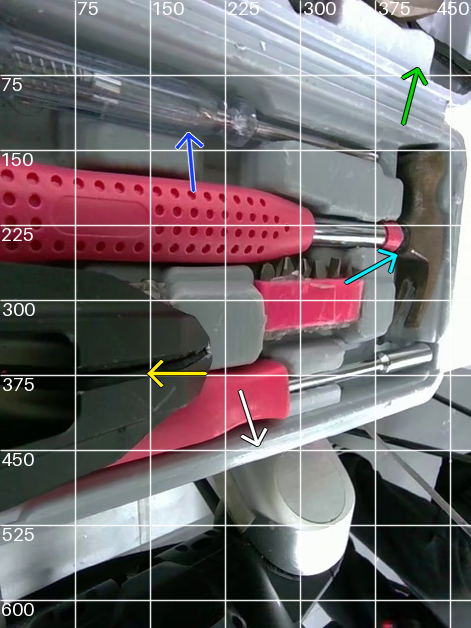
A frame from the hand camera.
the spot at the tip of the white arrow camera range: 12 centimeters
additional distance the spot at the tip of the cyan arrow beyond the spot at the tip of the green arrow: 2 centimeters
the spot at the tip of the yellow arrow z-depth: 7 centimeters
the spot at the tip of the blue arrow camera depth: 10 centimeters
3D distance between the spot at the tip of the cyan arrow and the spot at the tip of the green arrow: 6 centimeters
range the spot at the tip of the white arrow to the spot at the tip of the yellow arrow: 6 centimeters
